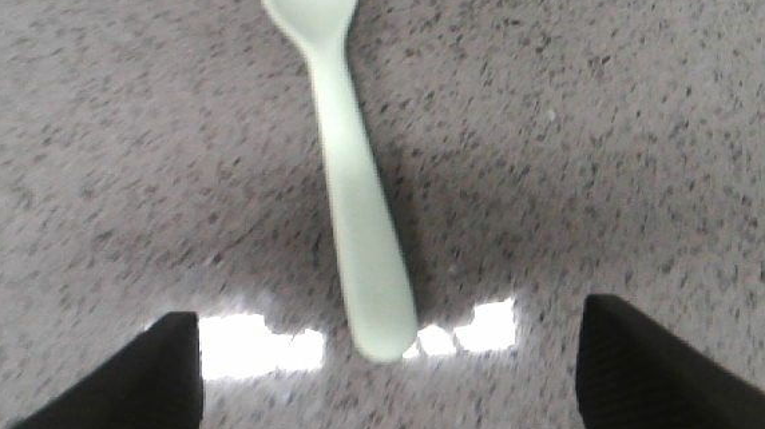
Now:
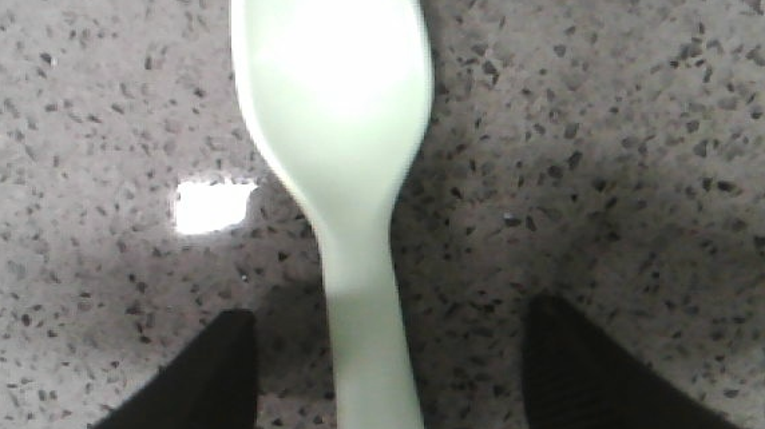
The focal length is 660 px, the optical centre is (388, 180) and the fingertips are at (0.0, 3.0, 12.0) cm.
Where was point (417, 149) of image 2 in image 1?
[356, 0]
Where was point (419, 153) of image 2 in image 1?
[357, 6]
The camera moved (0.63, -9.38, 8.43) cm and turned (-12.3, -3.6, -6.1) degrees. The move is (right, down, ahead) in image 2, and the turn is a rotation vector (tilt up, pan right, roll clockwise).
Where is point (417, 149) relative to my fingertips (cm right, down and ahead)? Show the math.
Match in image 1: (356, 0)
Lens distortion: small
Without the rotation = (356, 0) rotated by (12.3, 3.6, 6.1) degrees = (426, -164)
Parallax in y = -164 - 149 = -313 px
Pixels from centre = -164 - 180 = -344 px
Depth = (focal length * move down - pixels from centre * move ahead) / parallax = (660 * (-9.38) - (-344) * 8.43) / (-313) = (-6190.8 - (-2899.92)) / (-313) = -3290.88 / (-313) = 10.5 cm
Right of the camera = (x - centre x) * depth / focal length = (417 - 388) * 10.5 / 660 = 0.5 cm
Down from the camera = (y - centre y) * depth / focal length = (149 - 180) * 10.5 / 660 = -0.5 cm
From the fingertips = (right, down, depth) - fingertips = (0.5, -0.5, 10.5) - (0.0, 3.0, 12.0) = (0.5, -3.5, -1.5) cm
Is that point where the fingertips would close? no
